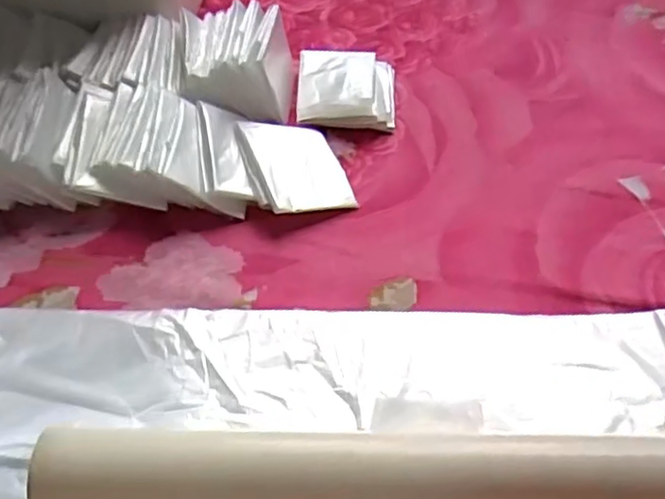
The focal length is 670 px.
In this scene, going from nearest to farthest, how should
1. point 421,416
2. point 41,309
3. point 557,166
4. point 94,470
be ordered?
1. point 94,470
2. point 421,416
3. point 41,309
4. point 557,166

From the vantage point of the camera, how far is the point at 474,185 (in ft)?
1.62

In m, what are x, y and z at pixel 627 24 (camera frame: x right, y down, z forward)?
(0.287, -0.219, 0.649)

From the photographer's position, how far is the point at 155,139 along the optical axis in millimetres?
448

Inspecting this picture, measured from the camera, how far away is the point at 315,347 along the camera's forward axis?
0.38 m

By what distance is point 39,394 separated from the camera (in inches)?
13.94

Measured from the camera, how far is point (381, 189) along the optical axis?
0.48m

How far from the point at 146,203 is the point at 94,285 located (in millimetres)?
68

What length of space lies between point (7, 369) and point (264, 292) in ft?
0.49

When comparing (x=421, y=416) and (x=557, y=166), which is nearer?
(x=421, y=416)

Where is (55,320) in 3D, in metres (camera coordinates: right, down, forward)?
(-0.158, 0.041, 0.381)

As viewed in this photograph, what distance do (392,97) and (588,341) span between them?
25.3 cm

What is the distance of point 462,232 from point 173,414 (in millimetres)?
229

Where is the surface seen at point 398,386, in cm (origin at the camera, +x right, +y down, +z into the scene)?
(3.6, 7.5, 36.5)

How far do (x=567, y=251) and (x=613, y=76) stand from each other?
228 mm

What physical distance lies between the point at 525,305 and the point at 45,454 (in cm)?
28.3

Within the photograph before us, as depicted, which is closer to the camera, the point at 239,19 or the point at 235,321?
the point at 235,321

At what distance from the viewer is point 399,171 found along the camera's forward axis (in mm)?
493

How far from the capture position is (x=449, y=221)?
46.7cm

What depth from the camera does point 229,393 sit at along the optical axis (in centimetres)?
35.6

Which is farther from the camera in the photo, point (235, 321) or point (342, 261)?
point (342, 261)

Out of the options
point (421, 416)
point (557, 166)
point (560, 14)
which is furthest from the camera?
point (560, 14)

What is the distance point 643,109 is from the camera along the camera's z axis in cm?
55.8
